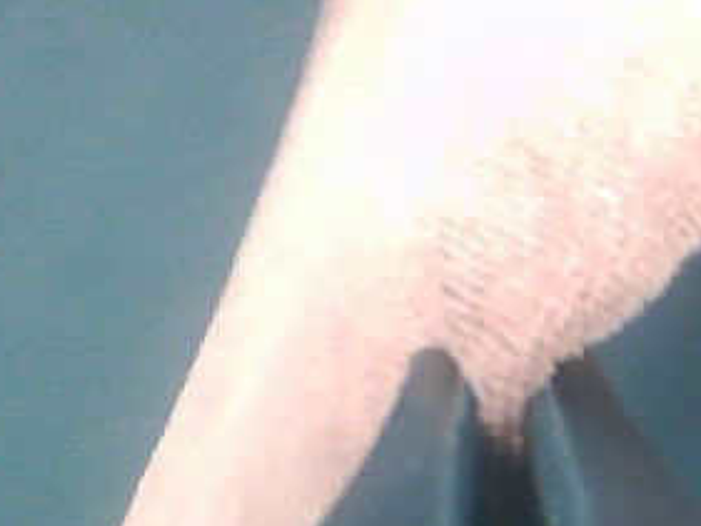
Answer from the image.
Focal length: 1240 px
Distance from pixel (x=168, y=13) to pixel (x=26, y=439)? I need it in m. Approx. 0.164m
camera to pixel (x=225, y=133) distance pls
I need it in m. Approx. 0.487m
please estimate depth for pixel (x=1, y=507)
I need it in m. Approx. 0.468m
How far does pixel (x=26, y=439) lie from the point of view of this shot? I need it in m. Approx. 0.470m
